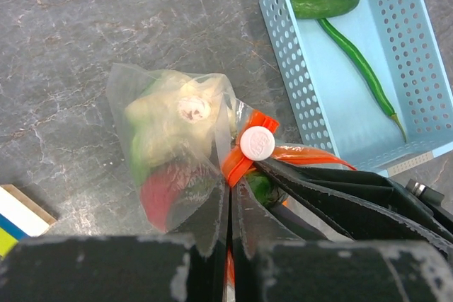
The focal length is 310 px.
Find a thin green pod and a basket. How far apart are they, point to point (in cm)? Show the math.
Thin green pod: at (346, 45), depth ≈ 45.7 cm
Basket: at (346, 126), depth ≈ 46.1 cm
Difference in the image plane ≈ 12.2 cm
Depth difference = 46.1 − 45.7 = 0.4 cm
Straight-line distance = √(difference in the image plane² + depth difference²) = √(12.2² + 0.4²) = 12.2 cm
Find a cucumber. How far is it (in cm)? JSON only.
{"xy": [313, 8], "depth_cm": 42.4}
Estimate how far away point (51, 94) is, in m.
0.351
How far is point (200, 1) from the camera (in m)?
0.413
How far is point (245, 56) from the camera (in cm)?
42.5
